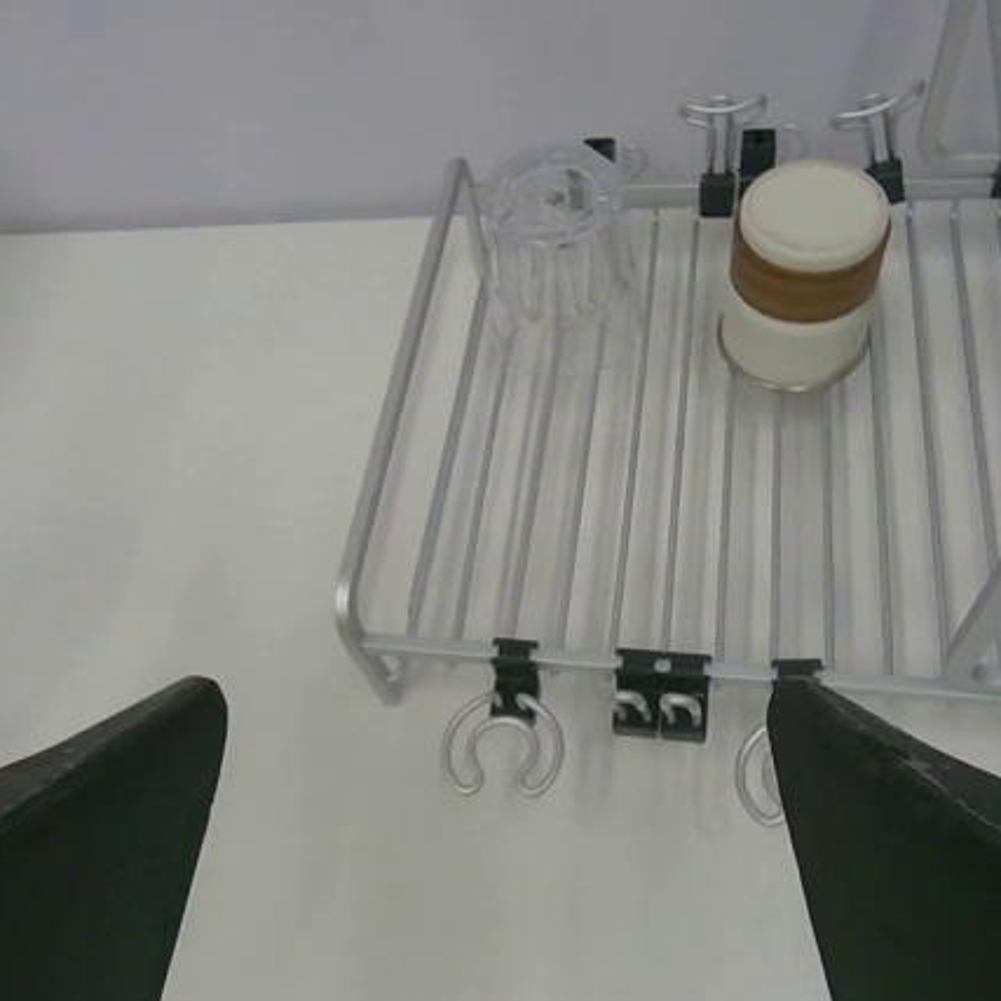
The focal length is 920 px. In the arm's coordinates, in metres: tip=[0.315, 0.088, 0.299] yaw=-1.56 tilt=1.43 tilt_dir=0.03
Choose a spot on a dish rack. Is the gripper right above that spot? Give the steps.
Dish rack: at (931, 580)
Spot straight below the gripper: (608, 966)
Offset right in the picture: about 0.169 m
Offset up in the picture: about 0.170 m
Picture right, in the arm's axes = (cos(yaw), sin(yaw)) = (cos(-1.56), sin(-1.56)) = (0.011, -1.000)
Picture up, in the arm's axes = (-sin(yaw), cos(yaw)) = (1.000, 0.011)
Move = offset right * picture right + offset up * picture up = 0.169 * (0.011, -1.000) + 0.170 * (1.000, 0.011) = (0.172, -0.167) m
Target = tip + move = (0.315, 0.088) + (0.172, -0.167) = (0.487, -0.079) m
Length of the move = sqrt(0.172^2 + (-0.167)^2) = 0.240 m
Lined up (within 0.02 m)? 0.240 >= 0.02, so no
